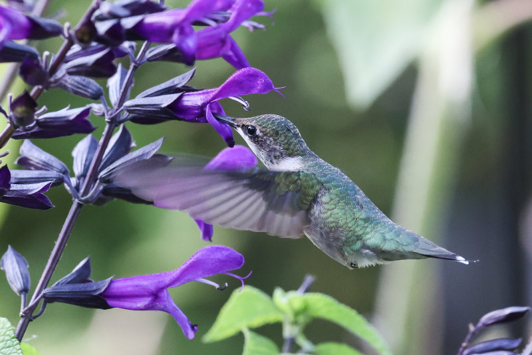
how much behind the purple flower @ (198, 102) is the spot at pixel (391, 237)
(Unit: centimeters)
Around 5.6 cm.

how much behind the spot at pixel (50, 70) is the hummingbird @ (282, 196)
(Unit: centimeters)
Around 6.2 cm.

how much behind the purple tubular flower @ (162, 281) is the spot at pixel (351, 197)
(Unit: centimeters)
Around 5.7 cm.

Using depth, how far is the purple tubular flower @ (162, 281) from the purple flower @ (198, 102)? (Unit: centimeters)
Around 5.2 cm.

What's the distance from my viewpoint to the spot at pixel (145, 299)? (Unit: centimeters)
Around 26.1 cm.

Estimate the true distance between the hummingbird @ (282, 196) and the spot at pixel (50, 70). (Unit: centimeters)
Around 9.2 cm.

